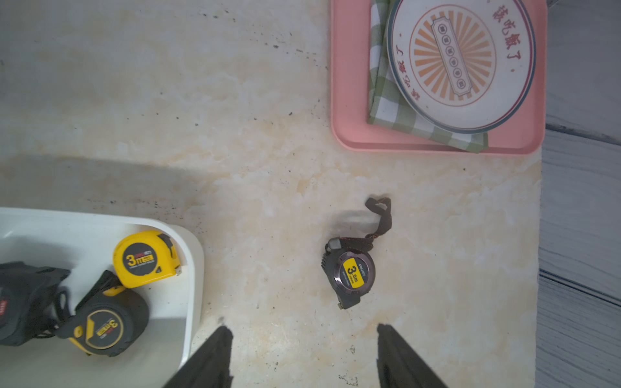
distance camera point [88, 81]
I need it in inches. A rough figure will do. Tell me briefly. I'd estimate 10 in.
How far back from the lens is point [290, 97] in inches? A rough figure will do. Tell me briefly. It's roughly 11 in from the lens.
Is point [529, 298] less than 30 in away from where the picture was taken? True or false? true
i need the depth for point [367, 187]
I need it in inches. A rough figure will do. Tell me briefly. 11 in from the camera.
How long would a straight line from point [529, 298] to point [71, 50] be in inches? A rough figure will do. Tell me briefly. Roughly 26 in.
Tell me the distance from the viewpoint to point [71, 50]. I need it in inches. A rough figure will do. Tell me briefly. 10 in.
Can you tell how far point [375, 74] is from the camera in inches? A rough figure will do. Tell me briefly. It's roughly 11 in from the lens.
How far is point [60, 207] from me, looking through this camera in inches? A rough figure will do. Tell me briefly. Maybe 10 in.
